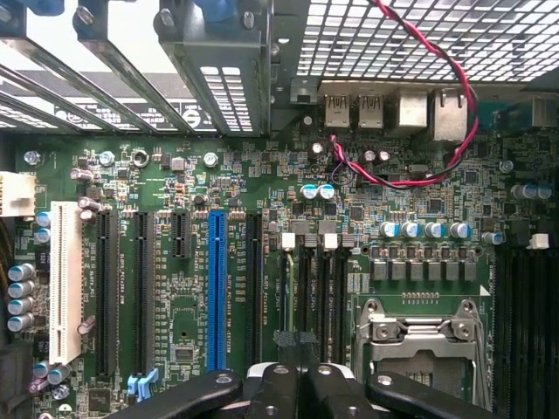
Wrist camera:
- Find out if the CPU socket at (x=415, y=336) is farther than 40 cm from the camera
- no
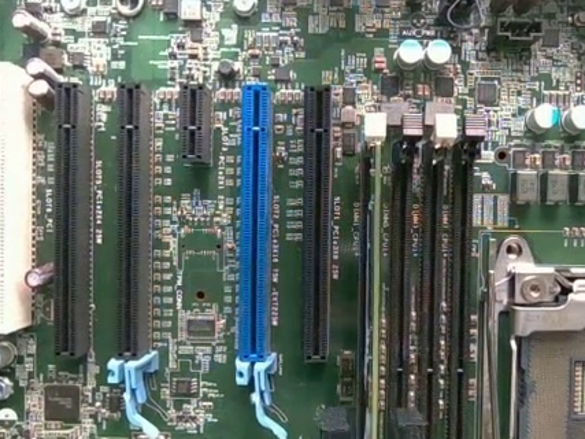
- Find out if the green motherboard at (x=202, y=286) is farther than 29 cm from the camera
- no
